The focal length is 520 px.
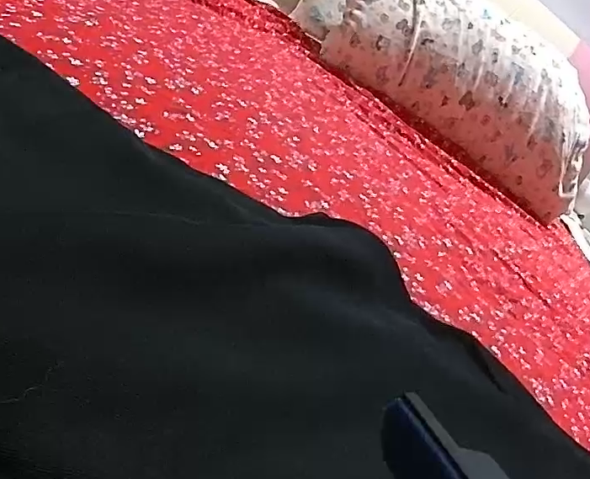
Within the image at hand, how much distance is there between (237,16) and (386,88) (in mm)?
344

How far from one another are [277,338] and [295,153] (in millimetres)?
322

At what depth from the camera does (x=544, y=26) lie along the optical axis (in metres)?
1.60

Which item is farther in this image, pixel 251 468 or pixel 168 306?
pixel 168 306

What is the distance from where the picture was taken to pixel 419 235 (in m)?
0.51

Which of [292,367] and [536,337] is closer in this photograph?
[292,367]

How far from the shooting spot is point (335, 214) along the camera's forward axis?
42.0 cm

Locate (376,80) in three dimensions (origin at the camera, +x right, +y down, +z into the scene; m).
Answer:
(0.185, -0.335, 1.063)

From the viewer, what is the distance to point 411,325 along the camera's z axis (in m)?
0.26

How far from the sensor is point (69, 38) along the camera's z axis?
1.295 ft

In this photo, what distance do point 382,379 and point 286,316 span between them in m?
0.05

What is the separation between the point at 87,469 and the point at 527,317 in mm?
525

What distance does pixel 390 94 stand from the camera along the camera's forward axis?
3.508ft

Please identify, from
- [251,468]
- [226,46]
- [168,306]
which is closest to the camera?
[251,468]

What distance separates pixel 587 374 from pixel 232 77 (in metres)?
0.54

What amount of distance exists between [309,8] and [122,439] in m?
1.47

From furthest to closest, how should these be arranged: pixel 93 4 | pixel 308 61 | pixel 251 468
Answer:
pixel 308 61 → pixel 93 4 → pixel 251 468

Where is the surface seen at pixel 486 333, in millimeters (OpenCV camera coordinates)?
(164, 75, 409)

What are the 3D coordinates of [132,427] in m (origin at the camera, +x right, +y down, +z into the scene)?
(-0.041, 0.049, 0.123)

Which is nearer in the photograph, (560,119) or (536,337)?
(536,337)

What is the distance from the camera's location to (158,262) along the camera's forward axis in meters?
0.17

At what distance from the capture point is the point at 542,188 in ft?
3.65

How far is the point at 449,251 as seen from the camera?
538mm
